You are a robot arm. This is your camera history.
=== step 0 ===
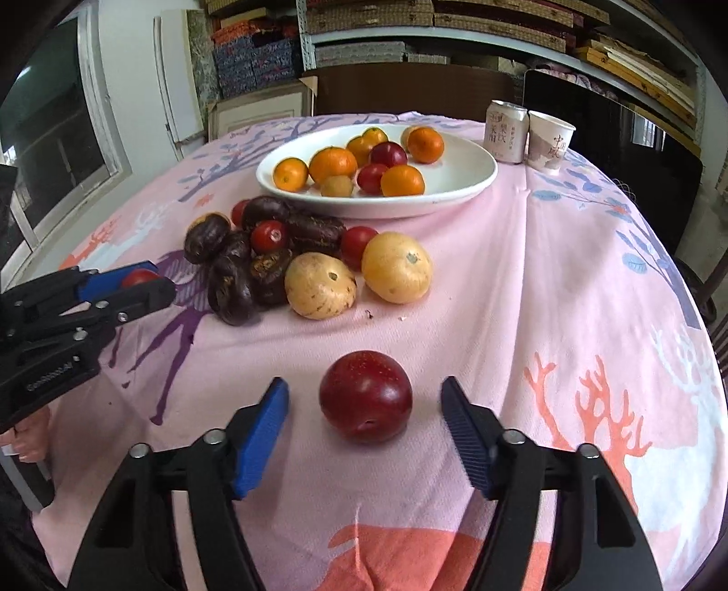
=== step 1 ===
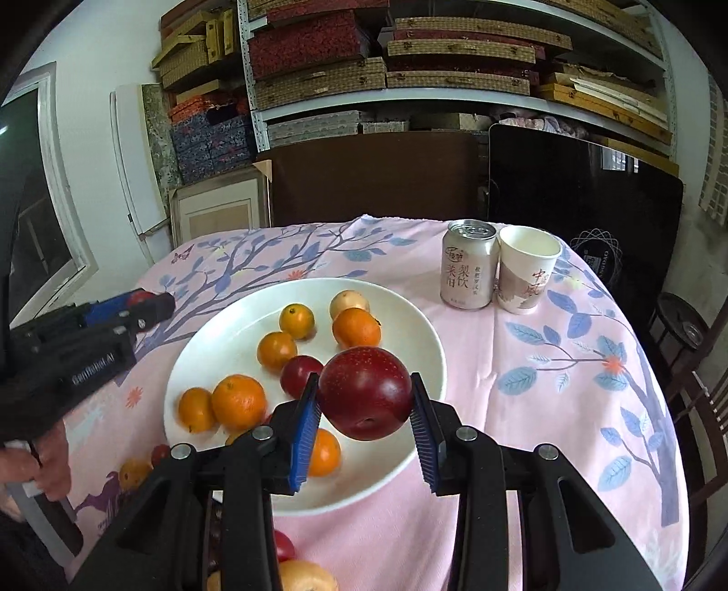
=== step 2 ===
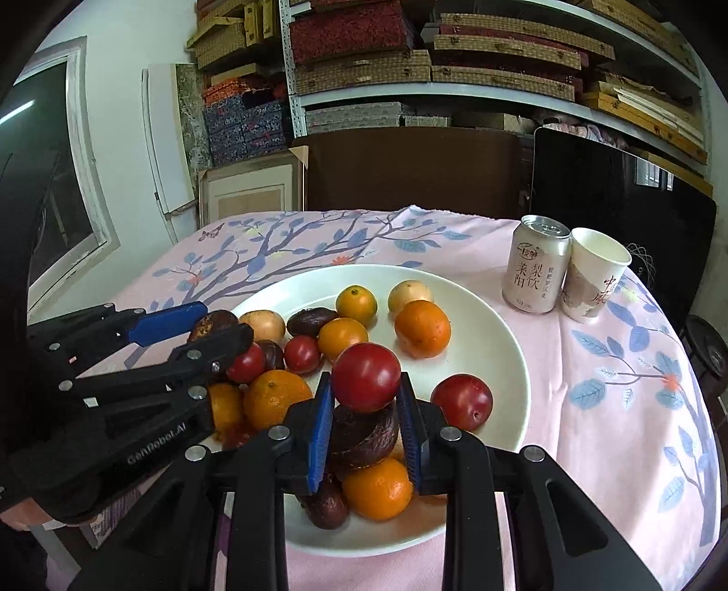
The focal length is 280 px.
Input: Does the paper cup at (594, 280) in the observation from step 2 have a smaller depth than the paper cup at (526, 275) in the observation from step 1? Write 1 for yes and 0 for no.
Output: 1
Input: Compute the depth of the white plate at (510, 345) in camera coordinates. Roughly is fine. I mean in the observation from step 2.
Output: 19 cm
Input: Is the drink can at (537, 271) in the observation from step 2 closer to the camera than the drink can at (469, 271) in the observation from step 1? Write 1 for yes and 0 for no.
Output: 1
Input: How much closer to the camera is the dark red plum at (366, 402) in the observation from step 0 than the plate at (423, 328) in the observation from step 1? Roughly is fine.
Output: 15 cm
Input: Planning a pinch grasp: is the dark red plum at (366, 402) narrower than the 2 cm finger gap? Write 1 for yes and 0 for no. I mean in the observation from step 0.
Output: 0
